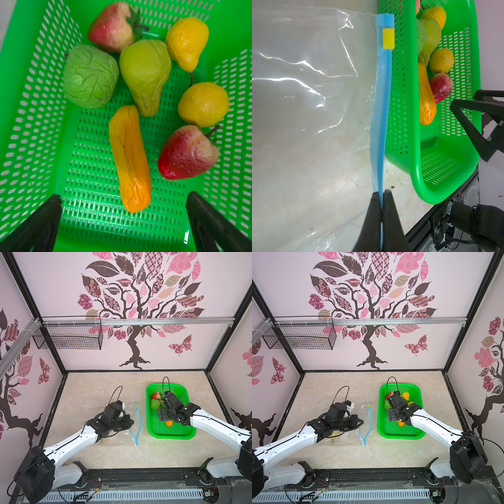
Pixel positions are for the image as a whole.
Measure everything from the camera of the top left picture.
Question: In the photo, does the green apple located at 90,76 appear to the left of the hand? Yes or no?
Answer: yes

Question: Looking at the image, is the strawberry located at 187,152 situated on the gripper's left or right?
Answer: right

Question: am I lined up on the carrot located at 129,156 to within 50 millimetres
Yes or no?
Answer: yes

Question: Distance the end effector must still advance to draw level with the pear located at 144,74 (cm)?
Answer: 9.9 centimetres

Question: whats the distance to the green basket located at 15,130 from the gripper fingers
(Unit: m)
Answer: 0.107 metres

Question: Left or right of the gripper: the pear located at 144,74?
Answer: right

